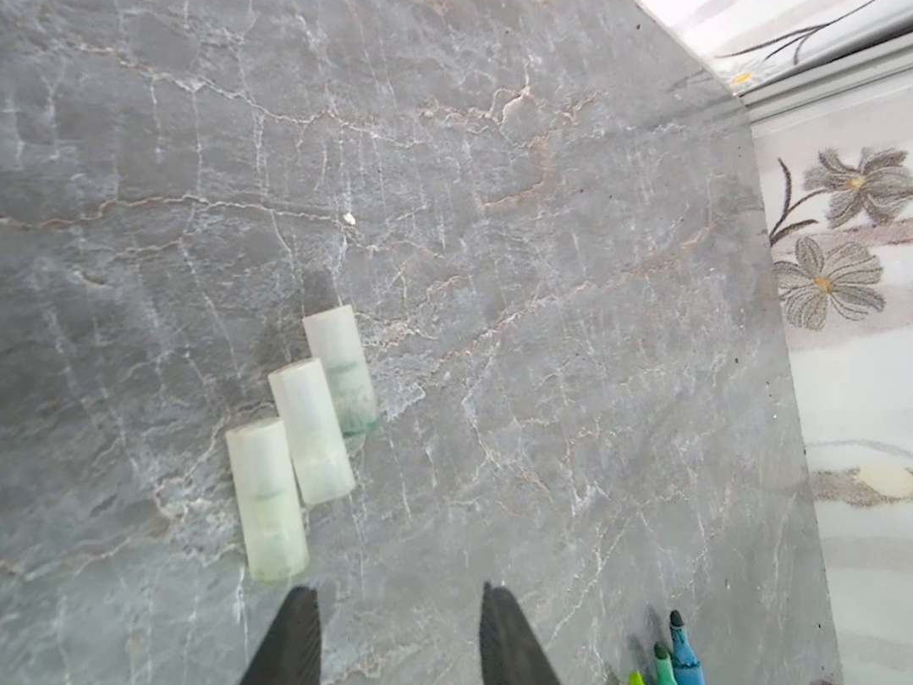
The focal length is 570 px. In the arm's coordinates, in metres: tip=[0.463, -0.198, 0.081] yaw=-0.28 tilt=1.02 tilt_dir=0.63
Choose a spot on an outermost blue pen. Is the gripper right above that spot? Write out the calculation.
Outermost blue pen: at (687, 670)
Spot straight below the gripper: (204, 566)
Offset right in the picture ≈ 0.269 m
Offset up in the picture ≈ -0.077 m
Picture right, in the arm's axes = (cos(yaw), sin(yaw)) = (cos(-0.28), sin(-0.28)) = (0.961, -0.276)
Picture up, in the arm's axes = (-sin(yaw), cos(yaw)) = (0.276, 0.961)
Move = offset right * picture right + offset up * picture up = 0.269 * (0.961, -0.276) + (-0.077) * (0.276, 0.961) = (0.237, -0.148) m
Target = tip + move = (0.463, -0.198) + (0.237, -0.148) = (0.700, -0.346) m
Length of the move = sqrt(0.237^2 + (-0.148)^2) = 0.279 m
Lined up (within 0.02 m)? 0.279 >= 0.02, so no
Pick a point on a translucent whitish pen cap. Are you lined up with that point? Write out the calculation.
Translucent whitish pen cap: at (298, 384)
Spot straight below the gripper: (204, 566)
Offset right in the picture ≈ 0.017 m
Offset up in the picture ≈ 0.042 m
Picture right, in the arm's axes = (cos(yaw), sin(yaw)) = (cos(-0.28), sin(-0.28)) = (0.961, -0.276)
Picture up, in the arm's axes = (-sin(yaw), cos(yaw)) = (0.276, 0.961)
Move = offset right * picture right + offset up * picture up = 0.017 * (0.961, -0.276) + 0.042 * (0.276, 0.961) = (0.028, 0.036) m
Target = tip + move = (0.463, -0.198) + (0.028, 0.036) = (0.491, -0.162) m
Length of the move = sqrt(0.028^2 + 0.036^2) = 0.046 m
Lined up (within 0.02 m)? 0.046 >= 0.02, so no
